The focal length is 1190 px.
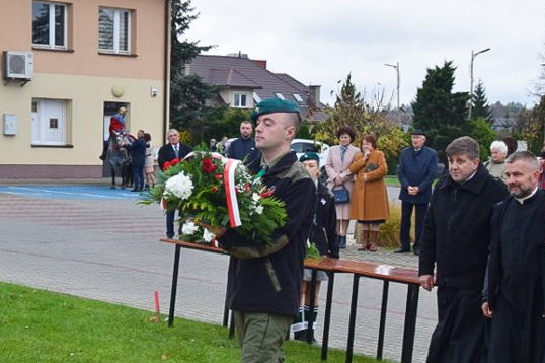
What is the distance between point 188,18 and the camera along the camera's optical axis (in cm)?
5703

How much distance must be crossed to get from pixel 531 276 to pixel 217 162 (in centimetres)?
273

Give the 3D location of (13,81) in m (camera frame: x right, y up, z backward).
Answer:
(-8.38, 3.23, -38.81)

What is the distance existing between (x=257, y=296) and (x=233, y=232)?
39 cm

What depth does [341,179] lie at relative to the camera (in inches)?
840

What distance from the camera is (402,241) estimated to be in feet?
70.7

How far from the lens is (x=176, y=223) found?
22.7ft

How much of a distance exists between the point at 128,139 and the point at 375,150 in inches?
606

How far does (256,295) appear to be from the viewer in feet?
22.1

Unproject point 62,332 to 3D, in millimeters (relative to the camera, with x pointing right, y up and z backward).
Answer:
(-1897, -1357, -10734)

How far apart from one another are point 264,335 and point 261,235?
586mm

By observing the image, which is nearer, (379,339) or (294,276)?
(294,276)

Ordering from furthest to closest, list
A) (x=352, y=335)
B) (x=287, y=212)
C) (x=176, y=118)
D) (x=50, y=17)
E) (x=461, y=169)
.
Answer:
(x=176, y=118)
(x=50, y=17)
(x=352, y=335)
(x=461, y=169)
(x=287, y=212)

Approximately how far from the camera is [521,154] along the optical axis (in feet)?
27.6

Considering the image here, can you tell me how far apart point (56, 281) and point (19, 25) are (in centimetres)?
2488

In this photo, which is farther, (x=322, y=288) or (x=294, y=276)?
(x=322, y=288)

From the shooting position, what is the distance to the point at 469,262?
8.67m

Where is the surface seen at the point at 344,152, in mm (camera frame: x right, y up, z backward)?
(1305, 519, -21505)

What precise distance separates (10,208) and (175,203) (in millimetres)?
21302

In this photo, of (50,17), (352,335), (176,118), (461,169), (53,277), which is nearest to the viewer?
(461,169)

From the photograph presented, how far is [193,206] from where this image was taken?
21.5 feet

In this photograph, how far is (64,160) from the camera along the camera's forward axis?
40709 millimetres

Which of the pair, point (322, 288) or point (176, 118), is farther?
point (176, 118)
